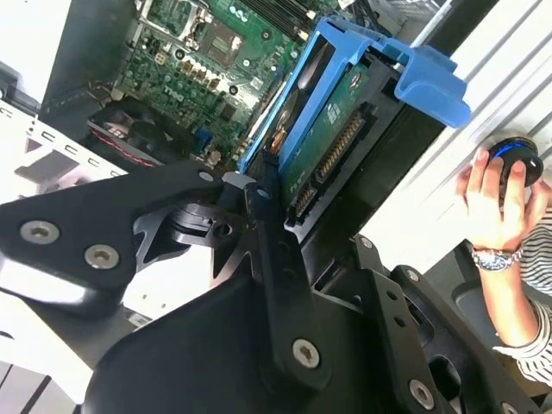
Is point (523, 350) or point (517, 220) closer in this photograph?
point (517, 220)

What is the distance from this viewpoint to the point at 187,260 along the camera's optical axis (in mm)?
595

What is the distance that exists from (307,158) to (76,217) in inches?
3.17

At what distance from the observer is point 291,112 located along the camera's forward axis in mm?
170

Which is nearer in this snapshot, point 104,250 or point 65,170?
point 104,250

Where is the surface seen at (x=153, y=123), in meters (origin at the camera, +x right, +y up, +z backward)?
(-0.133, 0.090, -0.378)

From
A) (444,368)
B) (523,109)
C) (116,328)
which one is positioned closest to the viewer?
(116,328)

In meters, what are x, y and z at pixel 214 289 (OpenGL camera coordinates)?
(-0.014, -0.019, -0.078)

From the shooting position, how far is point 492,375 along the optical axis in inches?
3.30

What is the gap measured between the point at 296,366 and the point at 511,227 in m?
0.487

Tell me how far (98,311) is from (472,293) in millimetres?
717

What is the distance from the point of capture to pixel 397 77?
3.84 inches

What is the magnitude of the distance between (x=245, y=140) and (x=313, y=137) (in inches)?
10.43

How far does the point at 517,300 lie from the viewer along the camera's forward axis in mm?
554

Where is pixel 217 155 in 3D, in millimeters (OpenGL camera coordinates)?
(-73, 64, -444)

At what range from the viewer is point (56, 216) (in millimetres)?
69

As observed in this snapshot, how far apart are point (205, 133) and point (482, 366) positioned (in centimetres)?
41.6

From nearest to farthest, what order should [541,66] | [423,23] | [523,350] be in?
1. [423,23]
2. [541,66]
3. [523,350]

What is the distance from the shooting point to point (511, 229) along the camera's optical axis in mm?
444

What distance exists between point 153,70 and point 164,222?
1.236 ft

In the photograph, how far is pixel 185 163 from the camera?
0.363 ft

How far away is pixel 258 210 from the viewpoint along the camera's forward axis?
11.3cm
